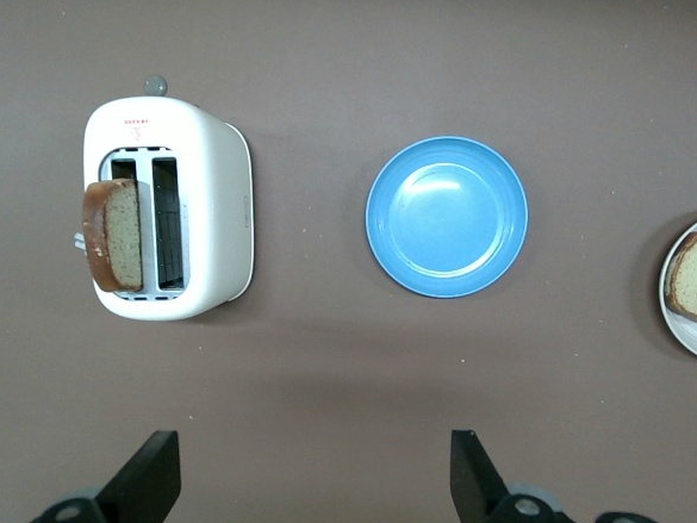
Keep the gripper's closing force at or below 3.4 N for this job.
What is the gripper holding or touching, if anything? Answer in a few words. Nothing
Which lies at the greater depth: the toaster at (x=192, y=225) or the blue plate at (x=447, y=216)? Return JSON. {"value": "blue plate"}
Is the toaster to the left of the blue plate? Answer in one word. Yes
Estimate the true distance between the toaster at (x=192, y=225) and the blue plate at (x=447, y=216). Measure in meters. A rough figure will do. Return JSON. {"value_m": 0.31}
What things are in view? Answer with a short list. Toaster, two bread slices, two plates, gripper fingers
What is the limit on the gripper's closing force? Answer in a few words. 3.4 N
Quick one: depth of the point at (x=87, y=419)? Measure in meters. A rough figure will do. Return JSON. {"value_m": 0.64}
